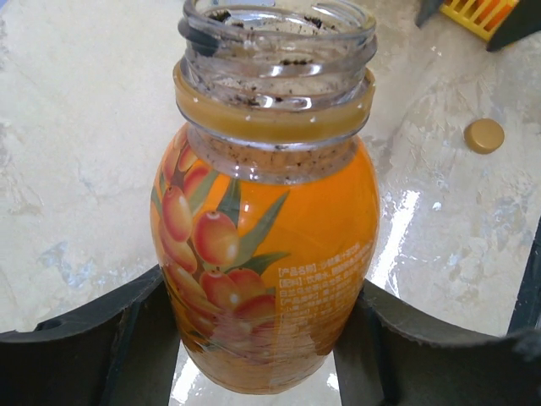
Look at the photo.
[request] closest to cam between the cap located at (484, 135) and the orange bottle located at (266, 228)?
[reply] orange bottle
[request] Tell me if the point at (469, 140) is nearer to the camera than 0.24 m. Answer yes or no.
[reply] No.
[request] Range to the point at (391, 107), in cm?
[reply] 38.9
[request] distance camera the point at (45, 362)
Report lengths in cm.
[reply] 5.4
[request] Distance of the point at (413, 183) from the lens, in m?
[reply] 0.366
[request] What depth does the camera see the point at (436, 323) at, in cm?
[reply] 7.5
